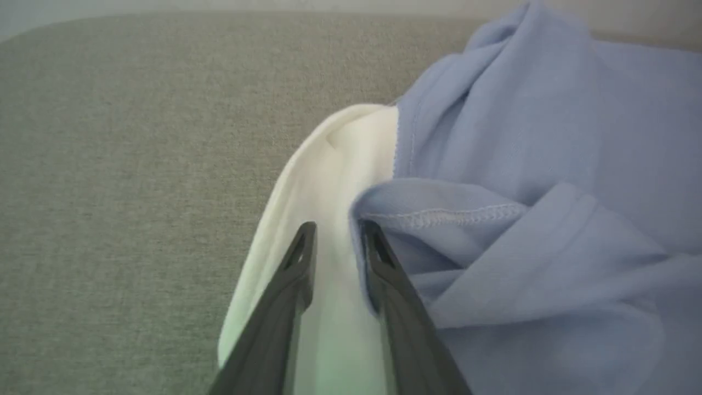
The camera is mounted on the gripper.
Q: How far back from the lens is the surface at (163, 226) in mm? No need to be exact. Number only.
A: 135
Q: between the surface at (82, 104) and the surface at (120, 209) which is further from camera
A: surface at (82, 104)
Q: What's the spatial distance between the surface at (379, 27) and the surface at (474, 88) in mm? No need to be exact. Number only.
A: 123
